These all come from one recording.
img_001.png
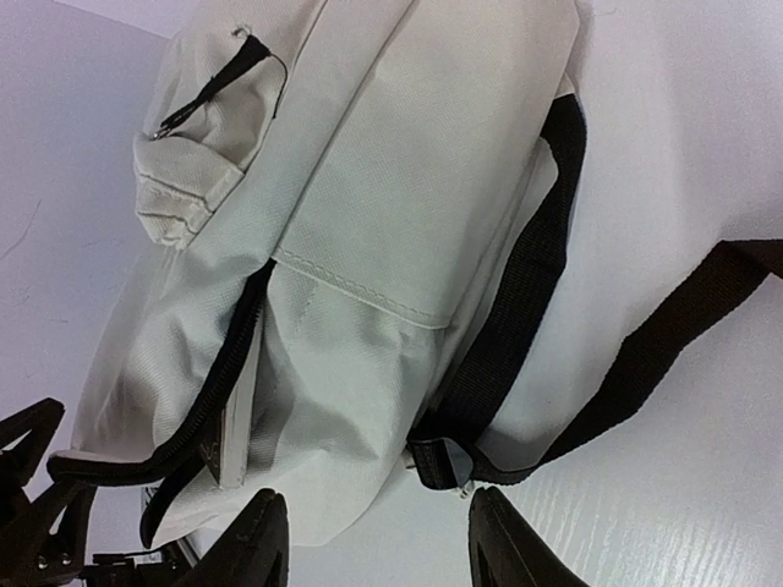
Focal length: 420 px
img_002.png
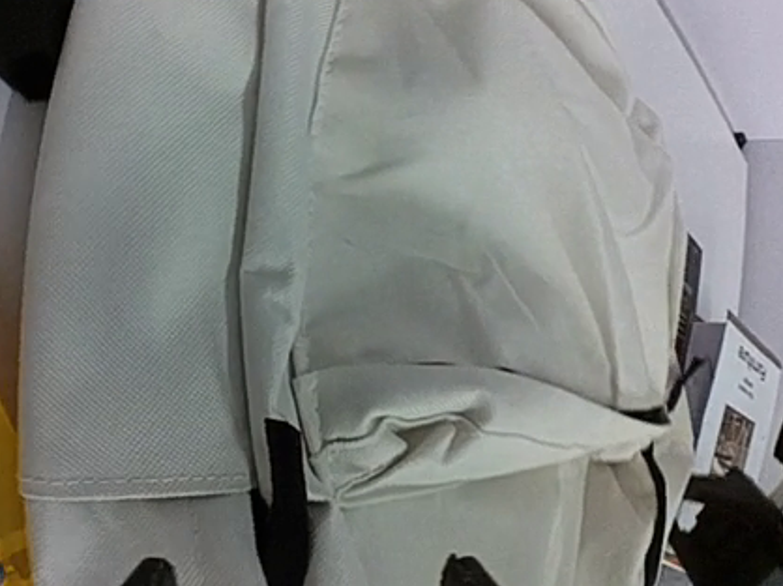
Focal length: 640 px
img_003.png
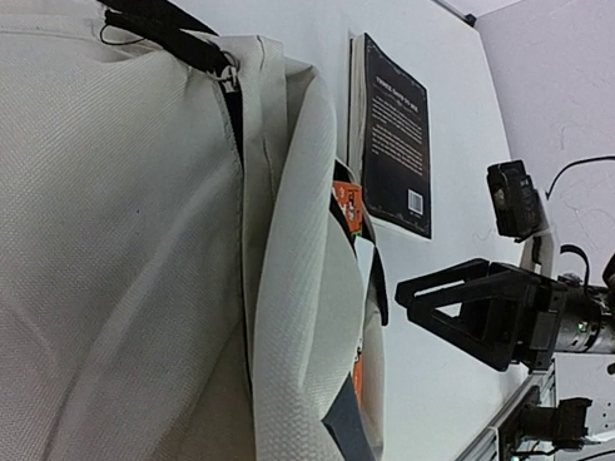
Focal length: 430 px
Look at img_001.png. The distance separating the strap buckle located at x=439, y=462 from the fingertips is 0.10 m.
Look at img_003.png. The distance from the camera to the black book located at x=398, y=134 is 0.47 m.
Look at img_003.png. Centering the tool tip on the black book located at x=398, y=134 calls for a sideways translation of 0.10 m to the right.
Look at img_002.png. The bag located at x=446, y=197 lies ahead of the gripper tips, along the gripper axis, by 0.13 m.
